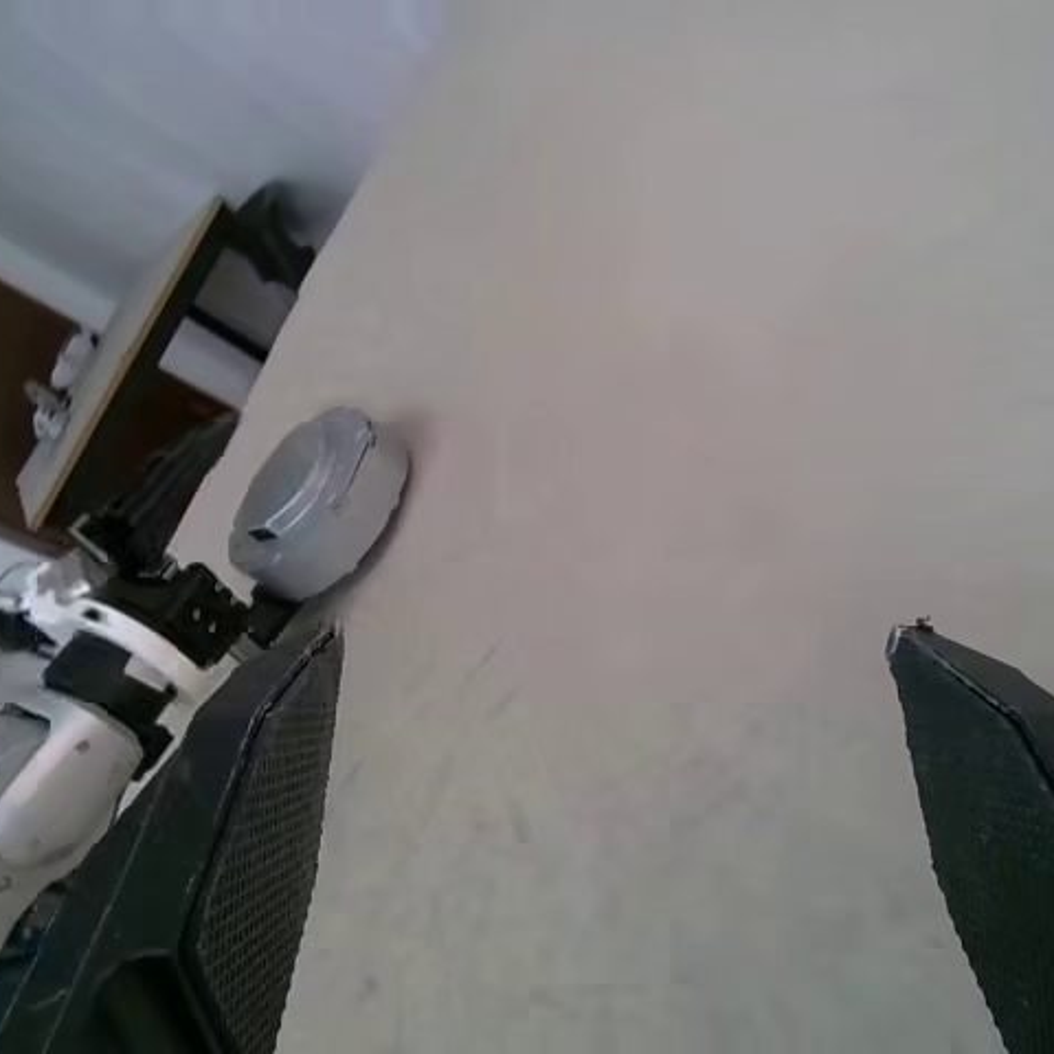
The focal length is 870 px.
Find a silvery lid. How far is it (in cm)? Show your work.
Location: (326, 499)
Edges: (260, 586), (377, 422)
Apparent span = √((377 - 260)² + (586 - 422)²) = 201 px
True span ≈ 8.4 cm
Depth = focal length × true span / apparent span = 870 × 8.4 / 201 = 36.4 cm
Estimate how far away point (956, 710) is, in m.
0.087
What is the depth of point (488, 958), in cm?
20.4
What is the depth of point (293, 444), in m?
0.380
